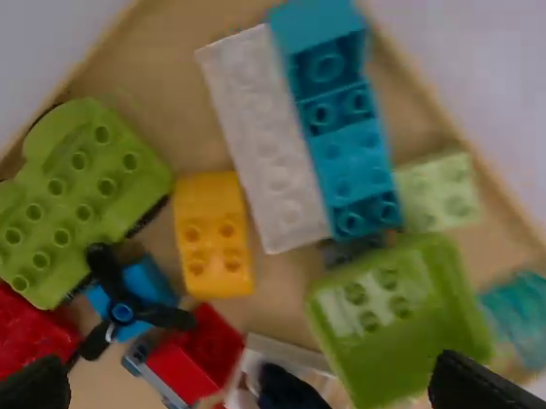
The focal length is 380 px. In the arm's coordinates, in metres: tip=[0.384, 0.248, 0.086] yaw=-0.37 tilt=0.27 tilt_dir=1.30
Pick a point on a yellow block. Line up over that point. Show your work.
Yellow block: pixel (212, 234)
Spot straight below the gripper: (256, 273)
Gap right in the picture: about -0.021 m
Gap up in the picture: about 0.020 m
Picture right, in the arm's axes = (cos(yaw), sin(yaw)) = (cos(-0.37), sin(-0.37)) = (0.932, -0.362)
Picture up, in the arm's axes = (-sin(yaw), cos(yaw)) = (0.362, 0.932)
Move = gap right * picture right + gap up * picture up = -0.021 * (0.932, -0.362) + 0.020 * (0.362, 0.932) = (-0.012, 0.026) m
Target = tip + move = (0.384, 0.248) + (-0.012, 0.026) = (0.372, 0.274) m
Distance to move = sqrt((-0.012)^2 + 0.026^2) = 0.029 m
Lined up already (within 0.02 m)? 0.029 >= 0.02, so no
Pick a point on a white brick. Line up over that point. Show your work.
White brick: pixel (265, 136)
Spot straight below the gripper: (256, 273)
Gap right in the picture: about 0.004 m
Gap up in the picture: about 0.064 m
Picture right, in the arm's axes = (cos(yaw), sin(yaw)) = (cos(-0.37), sin(-0.37)) = (0.932, -0.362)
Picture up, in the arm's axes = (-sin(yaw), cos(yaw)) = (0.362, 0.932)
Move = gap right * picture right + gap up * picture up = 0.004 * (0.932, -0.362) + 0.064 * (0.362, 0.932) = (0.027, 0.058) m
Target = tip + move = (0.384, 0.248) + (0.027, 0.058) = (0.411, 0.306) m
Distance to move = sqrt(0.027^2 + 0.058^2) = 0.064 m
Lined up already (within 0.02 m)? 0.064 >= 0.02, so no
